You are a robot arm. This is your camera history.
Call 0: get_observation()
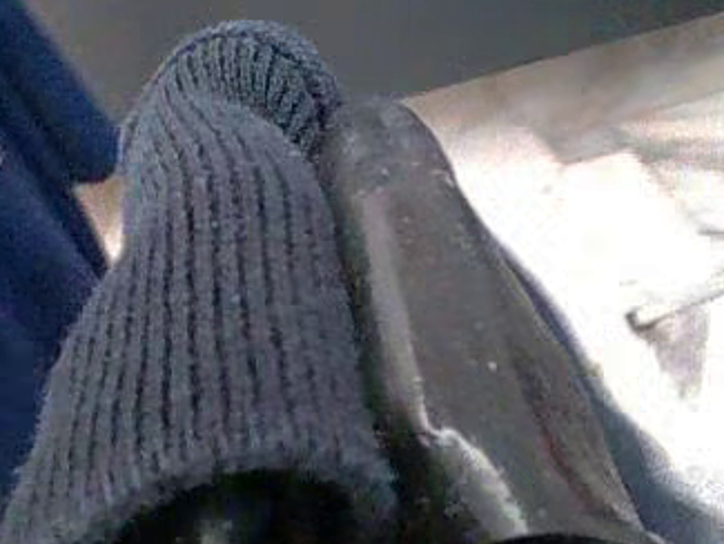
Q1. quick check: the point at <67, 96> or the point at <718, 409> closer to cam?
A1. The point at <67, 96>.

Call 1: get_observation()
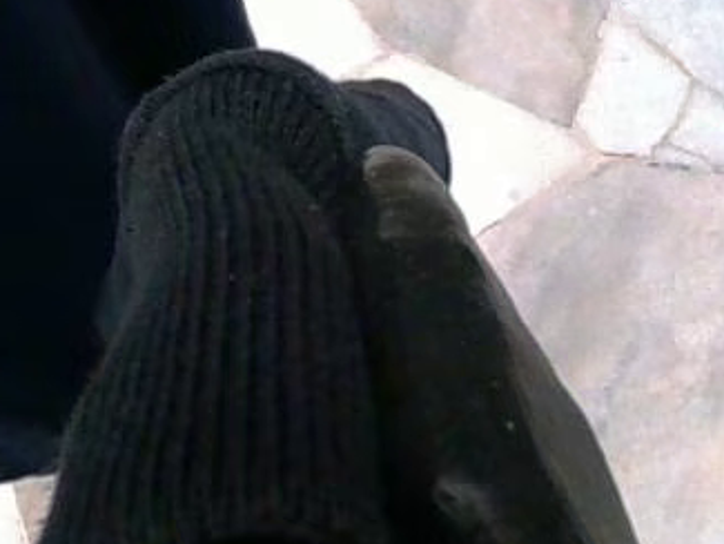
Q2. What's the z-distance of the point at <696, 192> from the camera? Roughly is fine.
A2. 75cm.

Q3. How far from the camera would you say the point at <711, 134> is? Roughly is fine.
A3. 76cm.

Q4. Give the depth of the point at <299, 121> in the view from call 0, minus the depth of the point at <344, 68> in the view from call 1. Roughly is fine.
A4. -67cm.

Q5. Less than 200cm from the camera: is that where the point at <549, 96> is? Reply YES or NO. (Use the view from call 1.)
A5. YES.

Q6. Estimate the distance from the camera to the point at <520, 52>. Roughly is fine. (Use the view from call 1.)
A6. 77cm.

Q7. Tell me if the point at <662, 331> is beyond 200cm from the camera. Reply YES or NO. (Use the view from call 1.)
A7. NO.

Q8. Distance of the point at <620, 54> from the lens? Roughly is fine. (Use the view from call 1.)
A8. 78cm.

